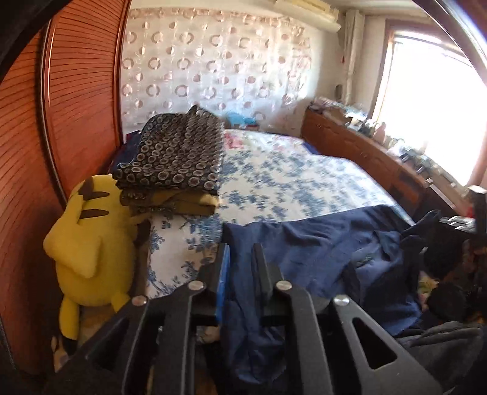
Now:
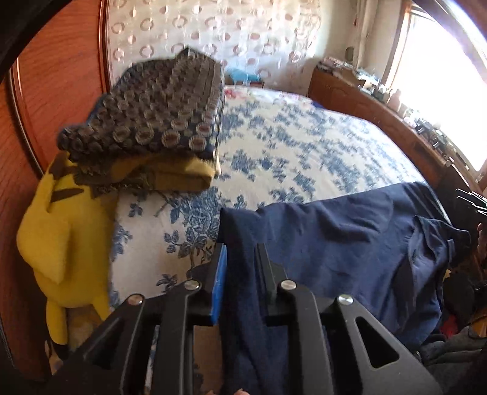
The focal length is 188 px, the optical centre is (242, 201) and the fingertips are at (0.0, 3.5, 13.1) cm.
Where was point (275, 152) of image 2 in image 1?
[259, 191]
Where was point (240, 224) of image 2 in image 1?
[233, 231]
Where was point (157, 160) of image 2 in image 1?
[182, 193]
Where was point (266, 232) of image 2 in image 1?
[250, 238]
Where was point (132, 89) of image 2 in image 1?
[159, 141]
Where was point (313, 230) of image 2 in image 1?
[279, 239]
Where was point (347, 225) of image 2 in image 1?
[305, 236]
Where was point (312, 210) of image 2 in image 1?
[280, 226]
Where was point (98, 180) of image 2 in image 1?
[141, 203]
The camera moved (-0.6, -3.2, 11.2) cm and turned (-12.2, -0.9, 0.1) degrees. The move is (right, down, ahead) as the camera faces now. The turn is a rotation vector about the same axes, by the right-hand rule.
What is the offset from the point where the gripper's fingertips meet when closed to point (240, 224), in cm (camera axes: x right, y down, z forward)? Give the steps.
Match in image 1: (233, 231)
Lens distortion: small
Corrected for the turn = (233, 231) rotated by (12.2, 0.9, -0.1) degrees = (236, 191)
Parallax in y = 191 − 224 = -33 px
Pixels from centre = 191 − 201 = -10 px
Depth = (focal length × move down − pixels from centre × move ahead) ÷ parallax = (188 × (-3.2) − (-10) × 11.2) ÷ (-33) = (-601.6 − (-112)) ÷ (-33) = -489.6 ÷ (-33) = 14.8 cm
Right of the camera = (x − centre x) × depth ÷ focal length = (240 − 242) × 14.8 ÷ 188 = -0.2 cm
Down from the camera = (y − centre y) × depth ÷ focal length = (224 − 201) × 14.8 ÷ 188 = 1.8 cm
From the fingertips = (right, down, depth) − fingertips = (-0.2, 1.8, 14.8) − (0.0, 3.5, 13.1) = (-0.2, -1.7, 1.7) cm
Between the fingers? no
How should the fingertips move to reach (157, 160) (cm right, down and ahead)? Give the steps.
Match in image 1: (182, 193)
Lens distortion: too large to triangulate
Estimated depth ≈ 16.3 cm
Right of the camera ≈ -8.1 cm
Down from the camera ≈ -3.9 cm
From the fingertips = (right, down, depth) − fingertips = (-8.1, -3.9, 16.3) − (0.0, 3.5, 13.1) = (-8.1, -7.4, 3.2) cm
Between the fingers? no
